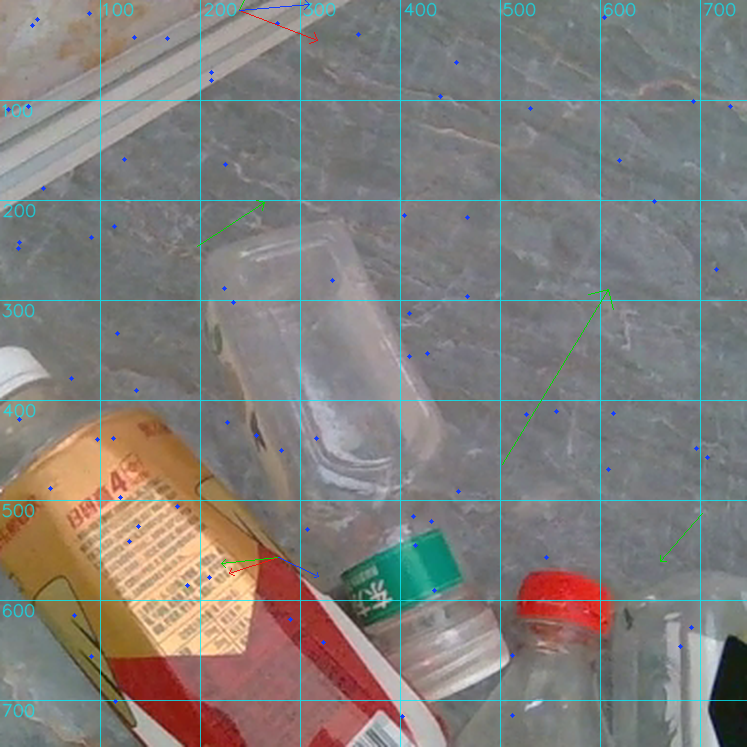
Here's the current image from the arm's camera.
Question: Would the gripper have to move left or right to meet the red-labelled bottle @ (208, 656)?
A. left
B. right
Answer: A.

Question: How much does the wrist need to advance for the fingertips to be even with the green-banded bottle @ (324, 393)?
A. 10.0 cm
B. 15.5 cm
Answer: B.

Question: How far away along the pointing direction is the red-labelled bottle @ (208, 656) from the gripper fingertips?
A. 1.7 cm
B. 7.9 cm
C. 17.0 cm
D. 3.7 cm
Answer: B.

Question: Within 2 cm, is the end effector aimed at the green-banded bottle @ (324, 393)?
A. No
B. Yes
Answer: A.

